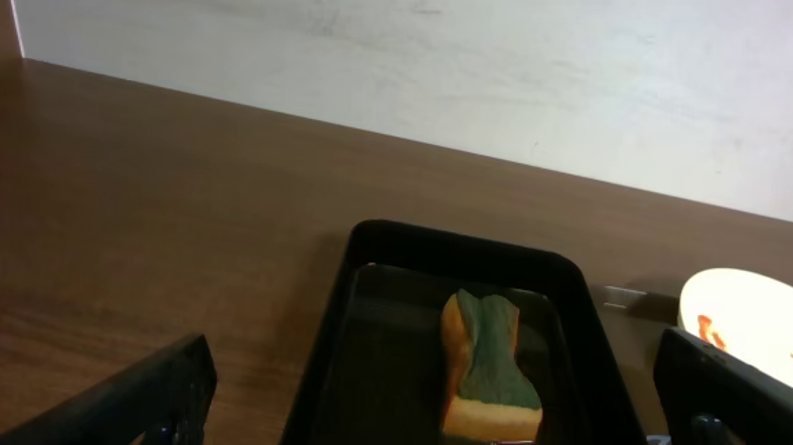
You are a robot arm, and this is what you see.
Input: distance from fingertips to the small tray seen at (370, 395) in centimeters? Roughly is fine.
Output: 20
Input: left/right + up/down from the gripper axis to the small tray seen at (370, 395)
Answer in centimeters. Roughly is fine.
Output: left: 4, then down: 16
